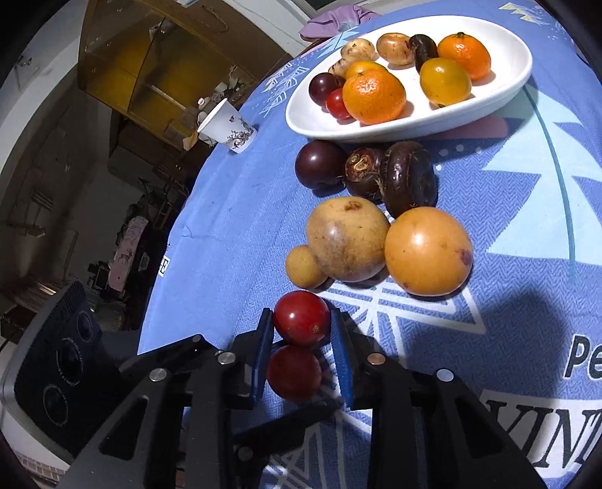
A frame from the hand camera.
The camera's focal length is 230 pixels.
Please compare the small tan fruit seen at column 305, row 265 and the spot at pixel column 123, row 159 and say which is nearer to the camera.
small tan fruit seen at column 305, row 265
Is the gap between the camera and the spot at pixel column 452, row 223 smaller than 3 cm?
No
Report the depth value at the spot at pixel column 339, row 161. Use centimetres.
14.9
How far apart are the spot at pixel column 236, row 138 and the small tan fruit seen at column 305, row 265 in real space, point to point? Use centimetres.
29.9
